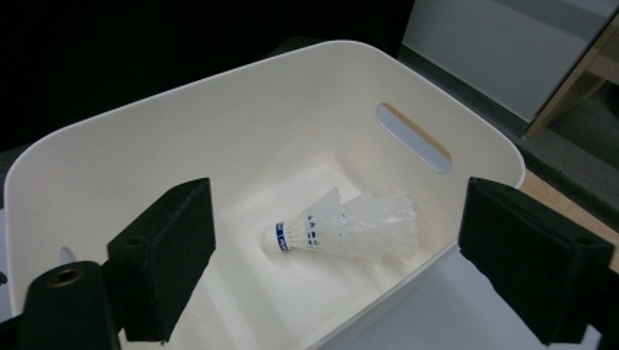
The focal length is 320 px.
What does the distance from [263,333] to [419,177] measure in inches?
7.15

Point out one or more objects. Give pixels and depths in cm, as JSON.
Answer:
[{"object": "shuttlecock", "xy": [343, 225], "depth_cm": 27.1}]

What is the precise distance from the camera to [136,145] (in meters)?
0.22

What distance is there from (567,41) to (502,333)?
3.998 ft

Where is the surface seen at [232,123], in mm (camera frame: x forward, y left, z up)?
(260, 62, 42)

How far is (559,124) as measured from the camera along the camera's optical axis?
1387 mm

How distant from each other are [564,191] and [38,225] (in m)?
1.46

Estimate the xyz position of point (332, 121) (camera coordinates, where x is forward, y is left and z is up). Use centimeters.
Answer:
(31.8, -2.3, 5.3)

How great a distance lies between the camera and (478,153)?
21.5 cm

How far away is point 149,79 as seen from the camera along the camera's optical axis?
794mm

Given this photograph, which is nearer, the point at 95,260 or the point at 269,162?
the point at 95,260

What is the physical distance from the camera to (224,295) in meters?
0.27

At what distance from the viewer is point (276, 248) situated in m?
0.28

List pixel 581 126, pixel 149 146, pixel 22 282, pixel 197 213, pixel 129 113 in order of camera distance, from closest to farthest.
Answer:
pixel 197 213 → pixel 22 282 → pixel 129 113 → pixel 149 146 → pixel 581 126

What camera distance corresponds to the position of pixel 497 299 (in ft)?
0.92

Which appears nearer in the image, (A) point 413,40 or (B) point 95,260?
(B) point 95,260

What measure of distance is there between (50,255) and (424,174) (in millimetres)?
259

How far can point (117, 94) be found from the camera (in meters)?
0.76
